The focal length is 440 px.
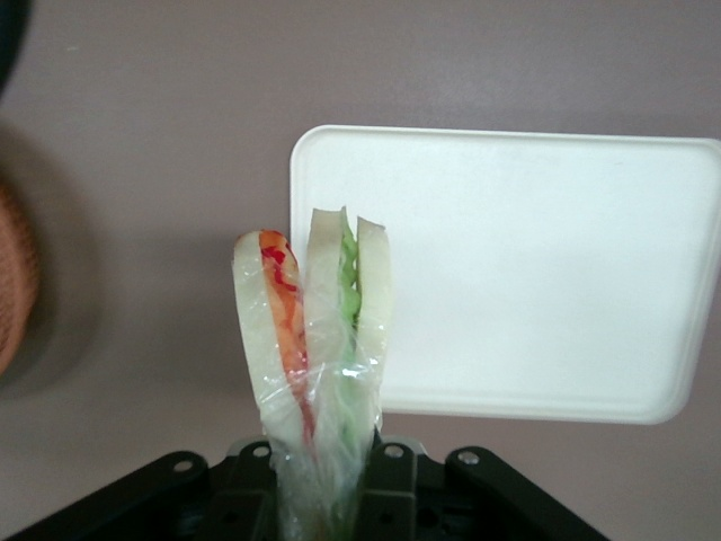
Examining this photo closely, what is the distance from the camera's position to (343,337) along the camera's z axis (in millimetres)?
132

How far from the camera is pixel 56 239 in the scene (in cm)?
41.6

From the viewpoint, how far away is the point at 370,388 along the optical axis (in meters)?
0.125

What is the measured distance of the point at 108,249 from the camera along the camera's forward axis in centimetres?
41.7

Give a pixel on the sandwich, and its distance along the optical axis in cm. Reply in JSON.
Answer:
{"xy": [317, 327], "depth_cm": 13.4}

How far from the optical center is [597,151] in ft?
1.243

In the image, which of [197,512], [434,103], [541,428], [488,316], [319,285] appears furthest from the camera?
[541,428]

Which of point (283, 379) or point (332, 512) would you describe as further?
point (283, 379)

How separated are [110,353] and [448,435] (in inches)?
14.09

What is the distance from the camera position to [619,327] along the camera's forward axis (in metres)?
0.417

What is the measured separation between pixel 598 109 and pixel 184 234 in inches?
15.24

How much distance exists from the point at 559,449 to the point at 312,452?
16.78 inches

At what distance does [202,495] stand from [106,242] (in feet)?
1.293

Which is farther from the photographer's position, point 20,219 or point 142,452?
point 142,452

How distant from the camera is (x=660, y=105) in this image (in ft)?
1.209

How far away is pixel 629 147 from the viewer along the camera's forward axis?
377mm

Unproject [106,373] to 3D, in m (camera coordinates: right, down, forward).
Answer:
(-0.267, 0.101, 0.450)

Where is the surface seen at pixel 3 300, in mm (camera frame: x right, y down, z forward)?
(-318, 21, 384)
